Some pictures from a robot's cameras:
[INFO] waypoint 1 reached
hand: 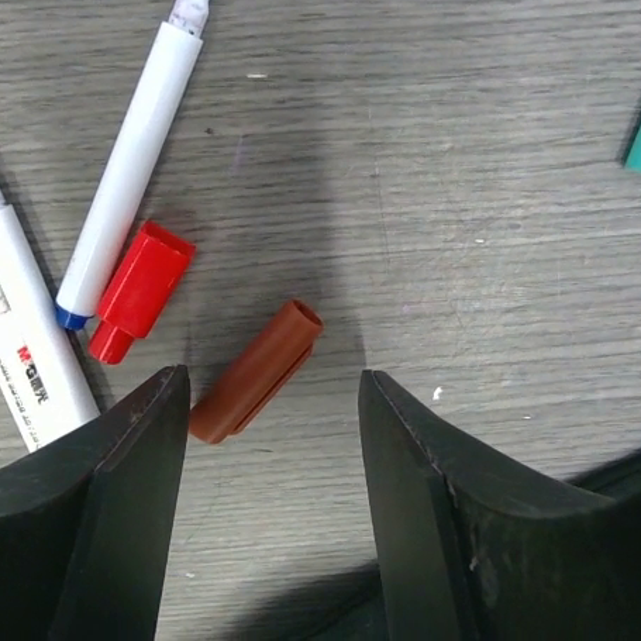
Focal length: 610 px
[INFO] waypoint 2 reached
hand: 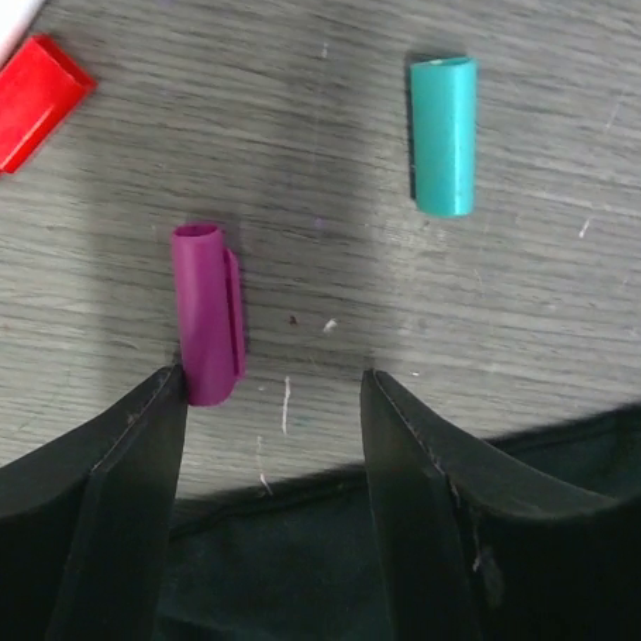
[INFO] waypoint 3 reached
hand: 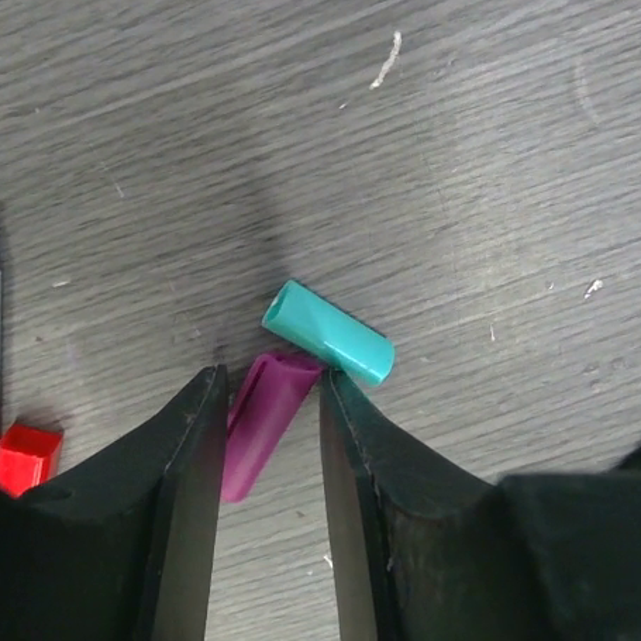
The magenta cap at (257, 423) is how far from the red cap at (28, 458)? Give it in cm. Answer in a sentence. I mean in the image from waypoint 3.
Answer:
A straight line from the red cap at (28, 458) to the magenta cap at (257, 423) would be 5.5 cm long.
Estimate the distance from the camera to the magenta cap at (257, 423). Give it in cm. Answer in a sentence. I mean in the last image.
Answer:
Relative to the camera, the magenta cap at (257, 423) sits at a depth of 14.6 cm.
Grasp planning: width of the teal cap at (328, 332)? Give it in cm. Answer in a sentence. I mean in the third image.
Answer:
To fit around the teal cap at (328, 332), the fingers should spread 1.2 cm.
